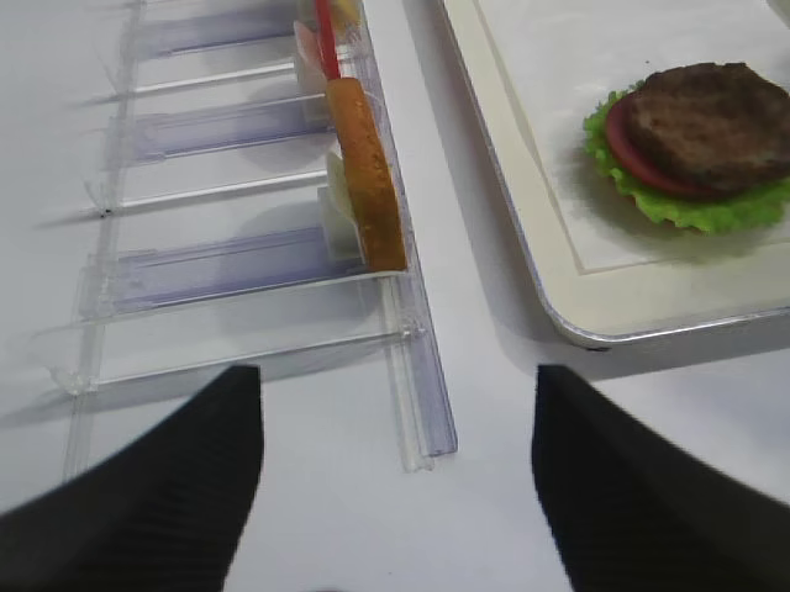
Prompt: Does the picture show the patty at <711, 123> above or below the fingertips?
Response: In the picture, the patty at <711, 123> is above the fingertips.

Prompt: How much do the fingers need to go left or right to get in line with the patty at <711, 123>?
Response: Maybe 18.3 cm right.

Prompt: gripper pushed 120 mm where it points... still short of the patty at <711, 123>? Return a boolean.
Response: True

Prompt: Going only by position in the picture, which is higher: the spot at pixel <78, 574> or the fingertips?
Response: In the picture, the fingertips appear higher than the spot at pixel <78, 574>.

